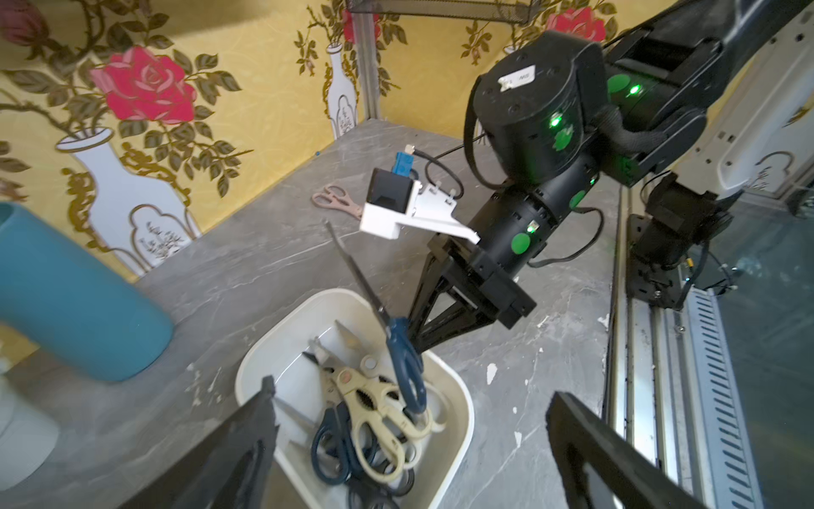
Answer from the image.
After a 0.049 metres push forward along its pointing axis, is the end effector still shy of the navy-handled scissors seen at <399, 348>? Answer yes or no.
Answer: yes
In which direction and by how much should the end effector translate sideways to align with the navy-handled scissors seen at <399, 348> in meters? Digits only. Use signs: + is right.
Answer: -0.007
